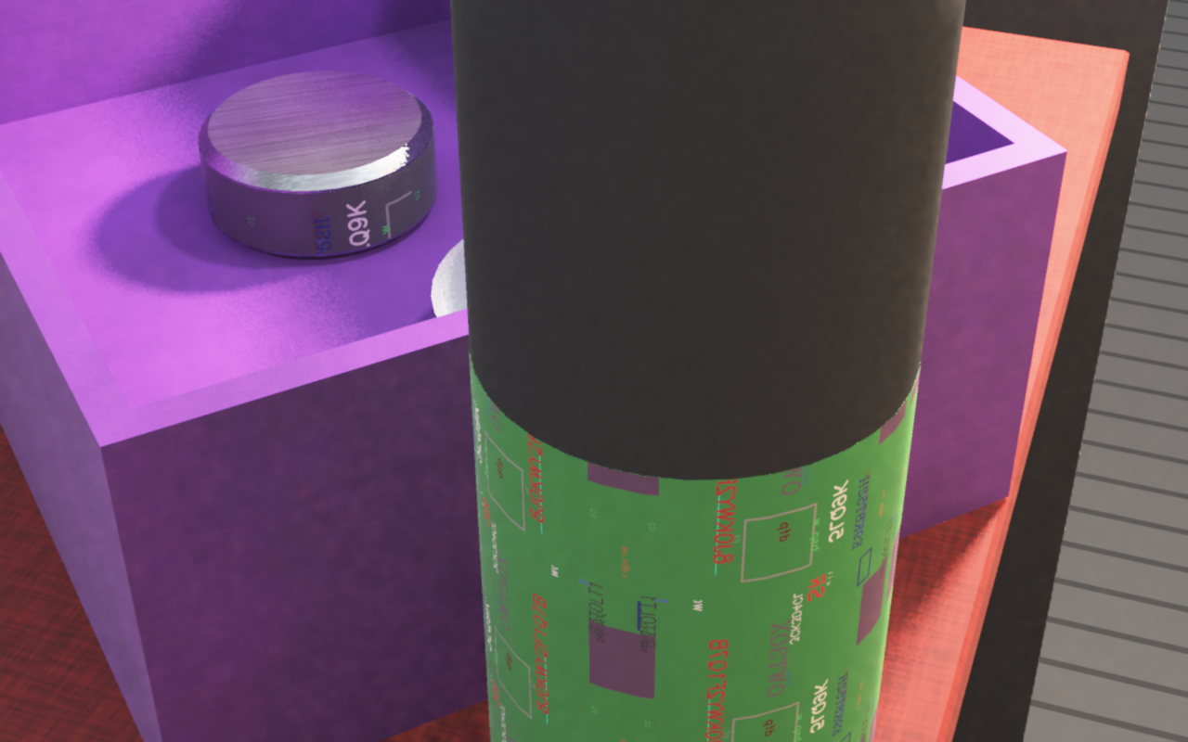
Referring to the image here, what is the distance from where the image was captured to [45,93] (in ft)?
2.440

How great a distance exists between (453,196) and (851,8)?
0.422m

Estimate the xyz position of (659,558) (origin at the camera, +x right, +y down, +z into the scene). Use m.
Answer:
(0.012, 0.034, 0.340)

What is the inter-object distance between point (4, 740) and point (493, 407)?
8.39 inches

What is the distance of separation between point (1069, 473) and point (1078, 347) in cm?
8.6

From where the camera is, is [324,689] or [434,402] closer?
[434,402]

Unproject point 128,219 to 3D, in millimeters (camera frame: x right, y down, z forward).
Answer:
(-172, -56, 684)

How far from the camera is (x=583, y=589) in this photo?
35.2 cm

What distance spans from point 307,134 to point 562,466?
0.357 meters

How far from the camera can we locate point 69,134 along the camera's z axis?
2.413 feet

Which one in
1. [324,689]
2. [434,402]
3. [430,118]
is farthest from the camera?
[430,118]

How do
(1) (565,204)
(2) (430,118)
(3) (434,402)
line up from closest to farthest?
1. (1) (565,204)
2. (3) (434,402)
3. (2) (430,118)

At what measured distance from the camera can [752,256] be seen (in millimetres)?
300

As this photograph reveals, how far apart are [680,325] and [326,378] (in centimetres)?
12.7

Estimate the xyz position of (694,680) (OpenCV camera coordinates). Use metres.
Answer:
(0.019, 0.060, 0.358)

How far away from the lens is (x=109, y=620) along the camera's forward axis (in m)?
0.475

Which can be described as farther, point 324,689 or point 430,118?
point 430,118

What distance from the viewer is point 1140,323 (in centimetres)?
205.2

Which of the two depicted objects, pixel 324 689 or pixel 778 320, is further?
pixel 324 689

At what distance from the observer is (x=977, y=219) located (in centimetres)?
48.7

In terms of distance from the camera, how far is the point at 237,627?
0.438 meters

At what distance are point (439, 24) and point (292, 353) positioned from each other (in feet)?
0.806

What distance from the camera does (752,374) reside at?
1.033 feet
